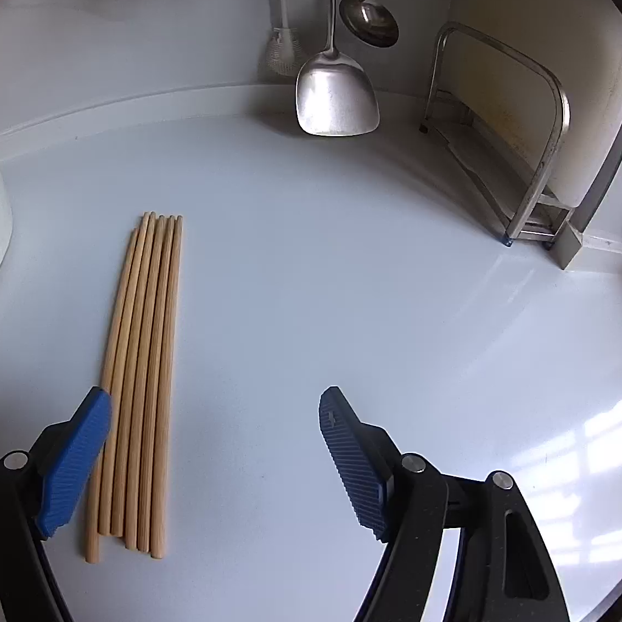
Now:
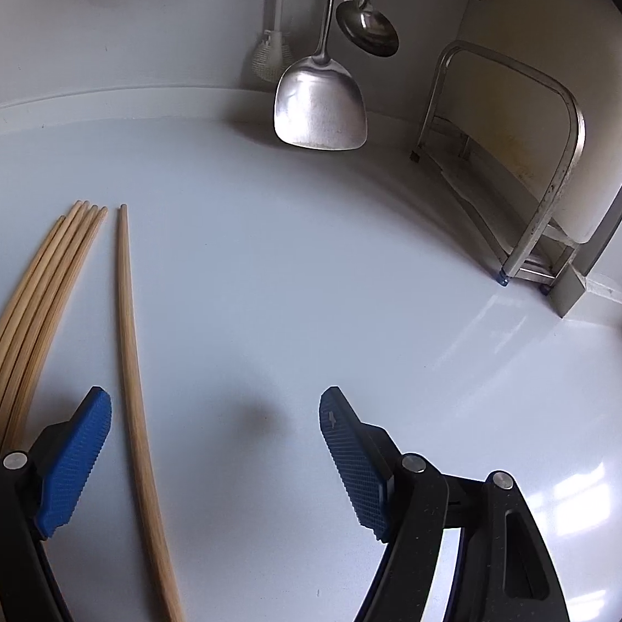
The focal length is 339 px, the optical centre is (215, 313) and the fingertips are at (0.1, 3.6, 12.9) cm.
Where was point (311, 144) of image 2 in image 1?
[331, 132]
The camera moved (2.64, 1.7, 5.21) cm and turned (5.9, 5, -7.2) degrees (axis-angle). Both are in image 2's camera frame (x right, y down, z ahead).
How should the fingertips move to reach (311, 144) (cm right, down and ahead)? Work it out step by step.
Same point in image 1: (331, 132)
Lens distortion: too large to triangulate
Depth ~ 28.3 cm
Right of the camera ~ 9.1 cm
Down from the camera ~ -16.0 cm
From the fingertips = (right, down, depth) - fingertips = (9.1, -16.0, 28.3) - (0.1, 3.6, 12.9) = (9.0, -19.6, 15.4) cm
Between the fingers? no
